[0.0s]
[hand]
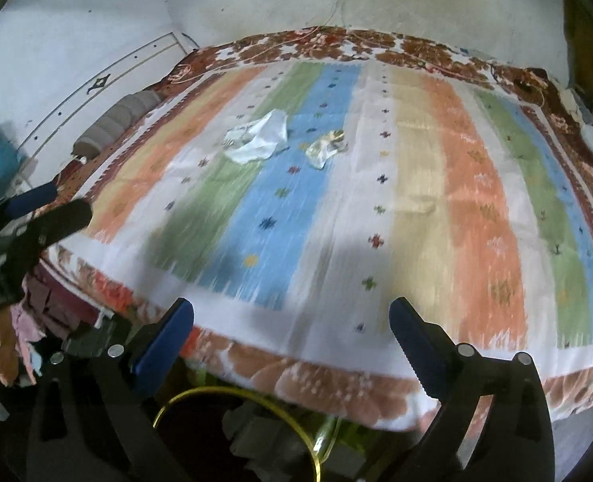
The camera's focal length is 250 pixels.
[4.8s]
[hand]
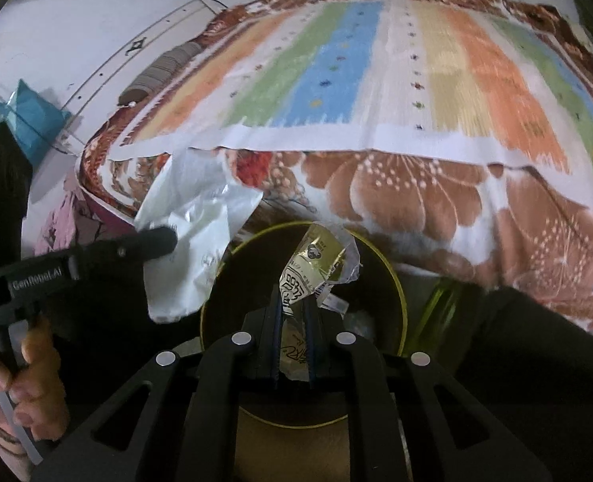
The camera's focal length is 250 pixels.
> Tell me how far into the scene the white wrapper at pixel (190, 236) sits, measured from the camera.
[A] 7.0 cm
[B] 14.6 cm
B
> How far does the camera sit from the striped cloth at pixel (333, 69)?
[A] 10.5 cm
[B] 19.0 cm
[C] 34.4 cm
C
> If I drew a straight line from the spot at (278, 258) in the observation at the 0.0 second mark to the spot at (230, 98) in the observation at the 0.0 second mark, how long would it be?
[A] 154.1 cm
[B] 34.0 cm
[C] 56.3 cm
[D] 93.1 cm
C
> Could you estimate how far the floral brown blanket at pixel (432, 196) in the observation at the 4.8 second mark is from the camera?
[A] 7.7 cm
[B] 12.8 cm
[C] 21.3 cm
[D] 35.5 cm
C
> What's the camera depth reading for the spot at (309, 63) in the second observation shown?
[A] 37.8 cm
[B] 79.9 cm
A
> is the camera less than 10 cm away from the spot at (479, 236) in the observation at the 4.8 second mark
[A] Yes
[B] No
B
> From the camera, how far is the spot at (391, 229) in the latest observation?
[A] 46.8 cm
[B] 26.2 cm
B
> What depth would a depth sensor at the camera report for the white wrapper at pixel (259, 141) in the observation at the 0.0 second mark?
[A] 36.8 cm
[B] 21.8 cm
A
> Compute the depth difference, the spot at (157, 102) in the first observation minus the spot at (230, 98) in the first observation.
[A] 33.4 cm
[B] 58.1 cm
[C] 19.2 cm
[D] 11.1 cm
D
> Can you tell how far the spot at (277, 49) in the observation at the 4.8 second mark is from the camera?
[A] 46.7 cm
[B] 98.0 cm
A
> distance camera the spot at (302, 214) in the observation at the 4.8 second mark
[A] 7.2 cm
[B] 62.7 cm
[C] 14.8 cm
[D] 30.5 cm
D
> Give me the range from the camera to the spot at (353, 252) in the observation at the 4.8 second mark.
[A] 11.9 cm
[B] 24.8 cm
A
